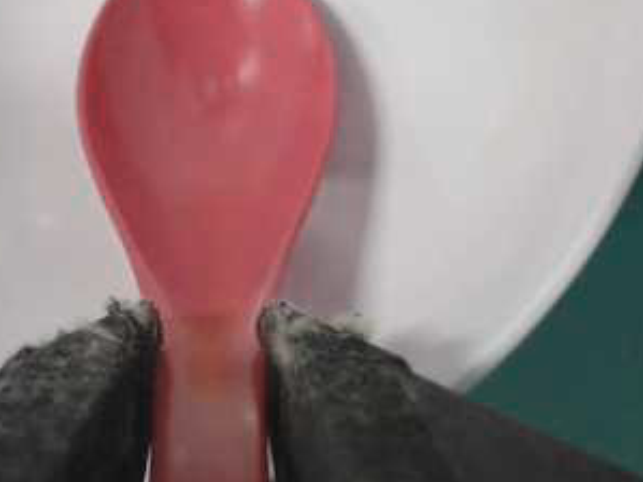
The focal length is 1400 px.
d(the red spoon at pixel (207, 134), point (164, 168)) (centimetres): 0.8
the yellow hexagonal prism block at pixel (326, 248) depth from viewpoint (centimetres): not found
